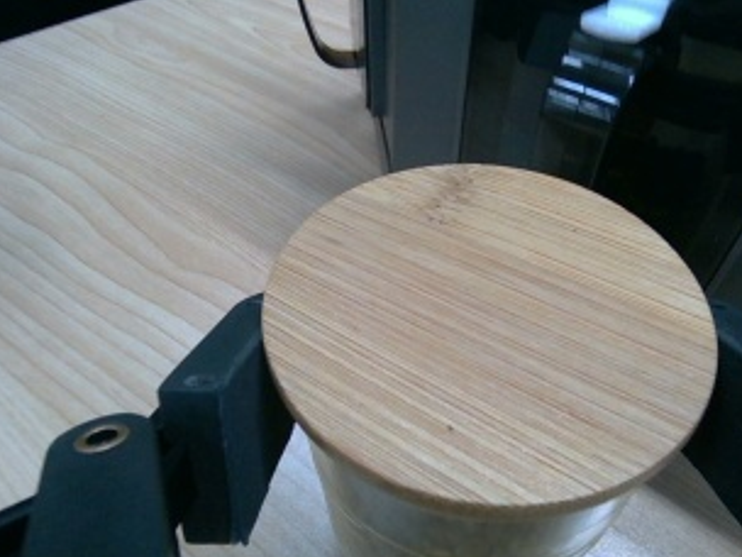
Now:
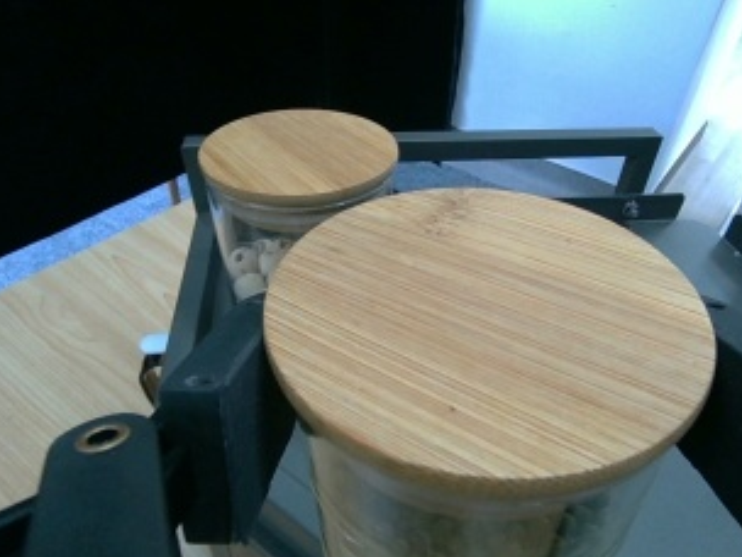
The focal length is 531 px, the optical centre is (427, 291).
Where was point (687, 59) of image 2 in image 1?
out of view
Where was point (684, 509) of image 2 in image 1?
out of view
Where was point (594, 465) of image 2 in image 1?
on the gripper
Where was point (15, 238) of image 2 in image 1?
hidden
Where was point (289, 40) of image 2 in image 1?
out of view
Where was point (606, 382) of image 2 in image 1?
on the gripper
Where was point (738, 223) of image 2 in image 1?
out of view
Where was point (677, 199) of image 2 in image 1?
out of view
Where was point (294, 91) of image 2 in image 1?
out of view
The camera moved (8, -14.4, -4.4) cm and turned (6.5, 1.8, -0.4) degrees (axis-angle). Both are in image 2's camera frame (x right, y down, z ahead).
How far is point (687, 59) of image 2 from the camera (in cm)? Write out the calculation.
Match in image 1: out of view, so can't triangulate
Estimated depth ≈ 140.2 cm
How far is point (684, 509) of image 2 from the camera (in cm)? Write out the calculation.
Match in image 1: out of view, so can't triangulate
Estimated depth ≈ 18.1 cm
